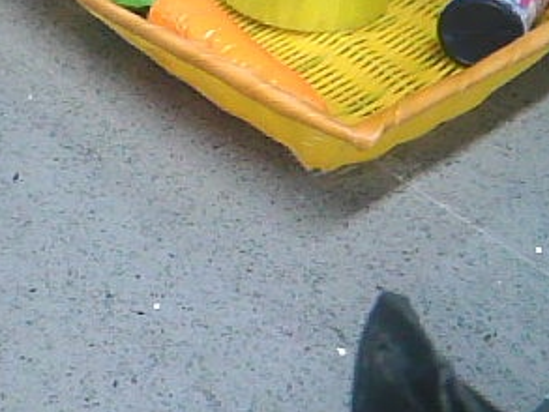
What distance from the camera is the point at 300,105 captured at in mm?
403

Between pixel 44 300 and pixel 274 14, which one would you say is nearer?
pixel 44 300

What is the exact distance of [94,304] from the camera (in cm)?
39.5

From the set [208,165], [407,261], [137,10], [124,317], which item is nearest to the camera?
[124,317]

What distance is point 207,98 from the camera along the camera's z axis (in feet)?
1.686

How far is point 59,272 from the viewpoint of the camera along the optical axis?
40.6cm

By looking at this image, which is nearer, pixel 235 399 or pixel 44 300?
pixel 235 399

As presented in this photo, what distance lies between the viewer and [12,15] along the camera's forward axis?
0.560 m

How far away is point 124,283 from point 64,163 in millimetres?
89

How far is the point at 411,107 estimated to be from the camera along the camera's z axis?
41.3cm

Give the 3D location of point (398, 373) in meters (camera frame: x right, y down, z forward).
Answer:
(0.013, 0.018, 0.102)

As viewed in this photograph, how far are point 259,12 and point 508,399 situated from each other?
0.277 meters

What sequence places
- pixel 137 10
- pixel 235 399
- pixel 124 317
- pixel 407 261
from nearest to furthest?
pixel 235 399
pixel 124 317
pixel 407 261
pixel 137 10

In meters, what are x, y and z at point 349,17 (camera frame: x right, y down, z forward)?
(0.044, -0.113, 0.560)

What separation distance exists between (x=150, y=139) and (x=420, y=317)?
16.7 cm

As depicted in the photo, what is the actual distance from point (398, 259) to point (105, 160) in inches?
6.04

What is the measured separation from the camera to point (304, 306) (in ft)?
1.342

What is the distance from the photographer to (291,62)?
1.764ft

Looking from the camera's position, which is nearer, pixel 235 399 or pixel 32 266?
pixel 235 399

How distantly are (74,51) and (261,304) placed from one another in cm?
21.9

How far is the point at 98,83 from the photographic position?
1.688 feet

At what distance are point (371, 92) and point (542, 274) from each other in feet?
0.463

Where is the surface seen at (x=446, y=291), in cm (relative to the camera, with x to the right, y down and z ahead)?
(7.6, 3.8, 42.6)
